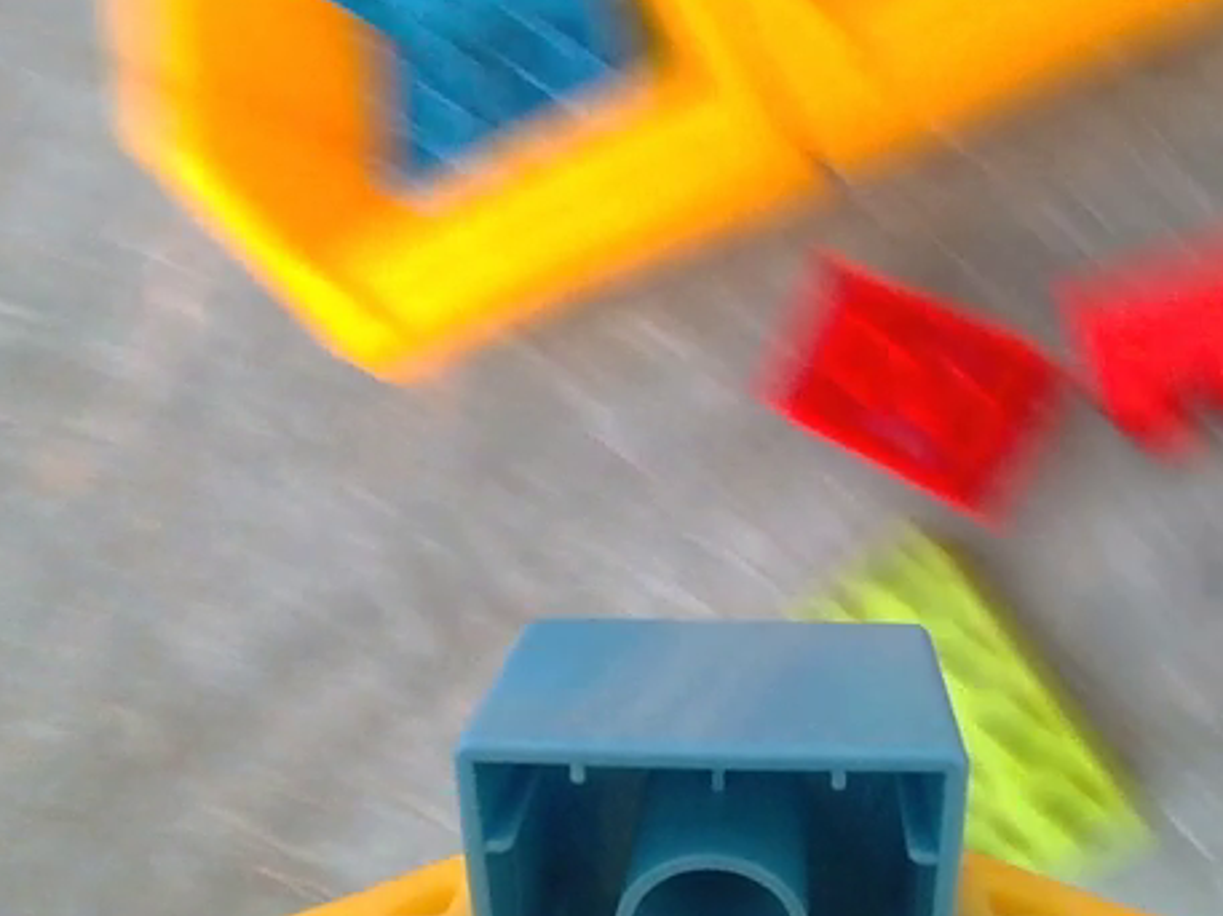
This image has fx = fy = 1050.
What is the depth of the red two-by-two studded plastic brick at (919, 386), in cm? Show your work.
Actual size ≈ 4.7 cm
Opposite edges: (814, 334), (1034, 444)
Size in pixels = √((1034 − 814)² + (444 − 334)²) = 246 px
Depth = focal length × actual size ÷ size in pixels = 1050 × 4.7 ÷ 246 = 20.1 cm
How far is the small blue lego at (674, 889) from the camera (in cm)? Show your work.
Actual size ≈ 3.2 cm
Opposite edges: (472, 889), (954, 889)
Size in pixels = 954 − 472 = 482 px
Depth = focal length × actual size ÷ size in pixels = 1050 × 3.2 ÷ 482 = 7.0 cm
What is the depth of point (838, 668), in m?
0.078
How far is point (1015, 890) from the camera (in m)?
0.082
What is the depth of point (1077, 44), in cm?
17.8
